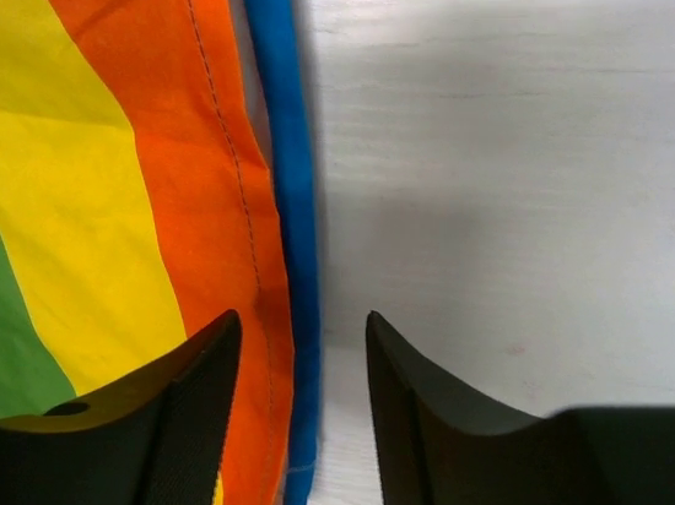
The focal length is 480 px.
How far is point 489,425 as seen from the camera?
64 millimetres

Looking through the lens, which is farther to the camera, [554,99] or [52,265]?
[52,265]

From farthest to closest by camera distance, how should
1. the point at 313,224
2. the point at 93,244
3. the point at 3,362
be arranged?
the point at 3,362 → the point at 93,244 → the point at 313,224

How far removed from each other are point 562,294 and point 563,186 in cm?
3.6

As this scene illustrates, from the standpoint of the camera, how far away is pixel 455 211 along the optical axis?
0.145 metres

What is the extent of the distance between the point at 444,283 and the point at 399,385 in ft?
0.248

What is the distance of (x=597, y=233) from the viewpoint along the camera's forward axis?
14.0 centimetres

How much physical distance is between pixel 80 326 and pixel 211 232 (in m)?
0.083

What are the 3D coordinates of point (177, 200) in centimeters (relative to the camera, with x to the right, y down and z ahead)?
(-5.3, -1.7, 15.7)

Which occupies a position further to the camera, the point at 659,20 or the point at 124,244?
the point at 124,244

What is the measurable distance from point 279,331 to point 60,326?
101 mm

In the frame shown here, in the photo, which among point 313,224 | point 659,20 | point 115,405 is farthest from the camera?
point 313,224

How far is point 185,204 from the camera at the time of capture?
0.515 feet

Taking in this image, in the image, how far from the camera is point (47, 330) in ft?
0.655

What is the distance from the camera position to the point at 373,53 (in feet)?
0.422

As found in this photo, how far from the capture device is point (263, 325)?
16.8 cm

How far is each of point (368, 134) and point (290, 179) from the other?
0.090 ft

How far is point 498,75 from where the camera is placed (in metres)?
0.125

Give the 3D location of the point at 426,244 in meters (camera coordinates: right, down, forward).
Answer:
(0.028, -0.002, 0.152)

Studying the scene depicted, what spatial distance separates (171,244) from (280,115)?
6.2cm

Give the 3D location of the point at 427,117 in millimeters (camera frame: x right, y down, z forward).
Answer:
(25, -37, 134)

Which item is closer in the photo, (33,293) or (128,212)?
(128,212)

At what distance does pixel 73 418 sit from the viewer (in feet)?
0.212
